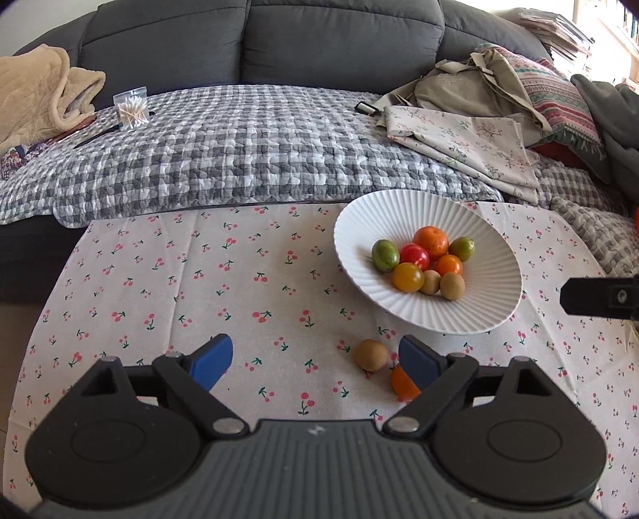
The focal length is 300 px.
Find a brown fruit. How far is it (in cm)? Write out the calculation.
Pixel: (372, 354)
Endpoints: (358, 366), (385, 345)
Size in pixels = √((385 − 358)² + (366 − 345)²) = 34 px
True size ≈ 2.8 cm
Distance from the camera = focal length × true size / size in pixels = 300 × 2.8 / 34 = 24.7 cm
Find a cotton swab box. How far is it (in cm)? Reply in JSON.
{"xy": [131, 110], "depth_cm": 44.4}
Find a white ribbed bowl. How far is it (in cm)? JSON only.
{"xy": [399, 212], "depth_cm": 35.9}
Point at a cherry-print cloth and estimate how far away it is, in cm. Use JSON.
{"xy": [240, 288], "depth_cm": 29.7}
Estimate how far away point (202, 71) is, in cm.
67.4
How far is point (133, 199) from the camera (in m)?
0.36
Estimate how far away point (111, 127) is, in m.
0.50
